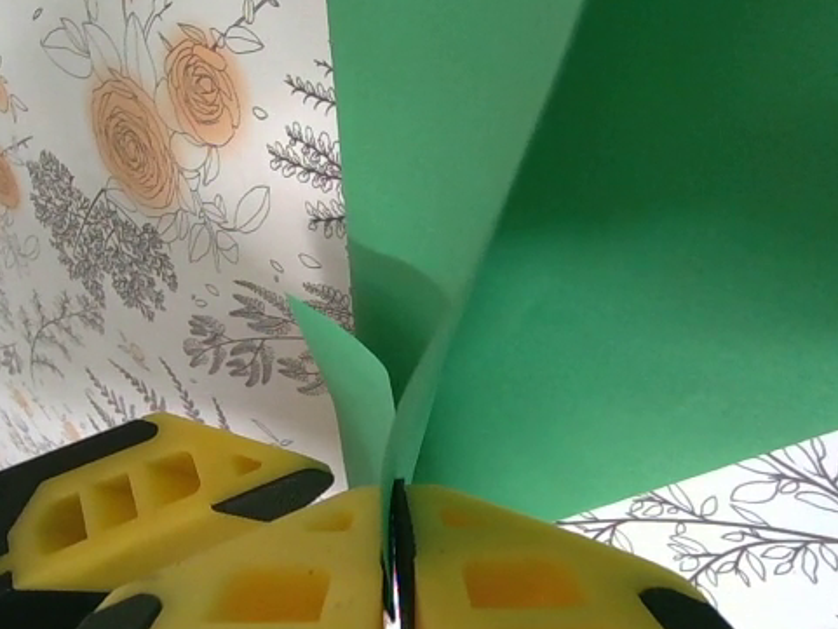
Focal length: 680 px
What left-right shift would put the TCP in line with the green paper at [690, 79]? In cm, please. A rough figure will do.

Right: 4 cm

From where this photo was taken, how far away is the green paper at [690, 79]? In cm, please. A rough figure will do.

Approx. 9 cm

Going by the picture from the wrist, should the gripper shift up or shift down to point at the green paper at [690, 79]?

Up

